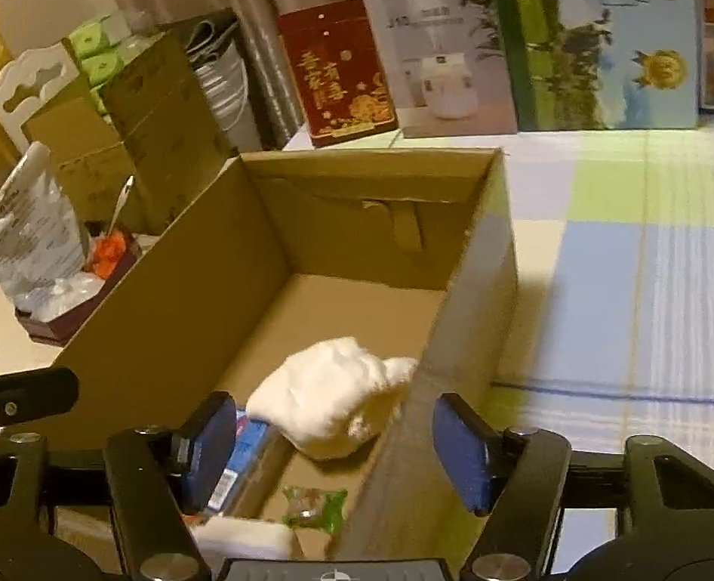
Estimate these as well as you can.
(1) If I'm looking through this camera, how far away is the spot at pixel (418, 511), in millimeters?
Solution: 257
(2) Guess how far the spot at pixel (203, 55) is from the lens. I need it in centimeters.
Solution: 137.9
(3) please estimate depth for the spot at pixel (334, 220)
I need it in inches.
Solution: 17.5
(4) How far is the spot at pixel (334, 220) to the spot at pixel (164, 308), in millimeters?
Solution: 150
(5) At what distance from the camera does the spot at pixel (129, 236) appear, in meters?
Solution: 1.142
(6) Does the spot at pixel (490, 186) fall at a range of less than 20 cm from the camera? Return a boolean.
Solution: false
